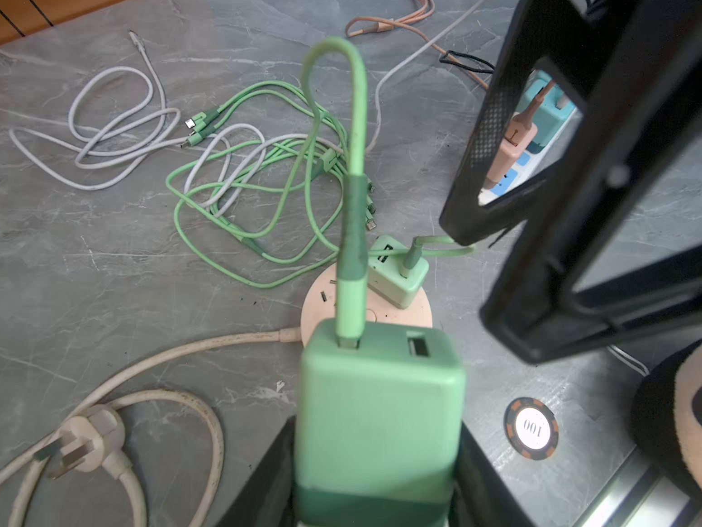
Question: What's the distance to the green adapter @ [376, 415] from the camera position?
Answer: 0.070 metres, roughly.

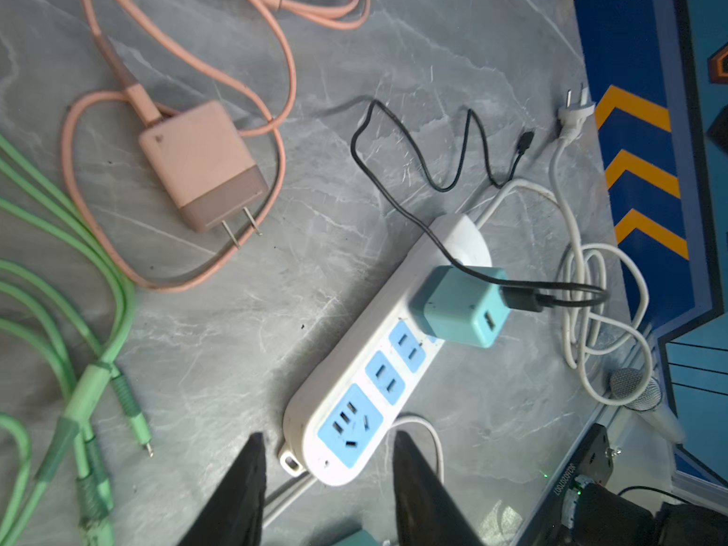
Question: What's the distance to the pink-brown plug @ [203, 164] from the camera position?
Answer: 0.134 metres, roughly.

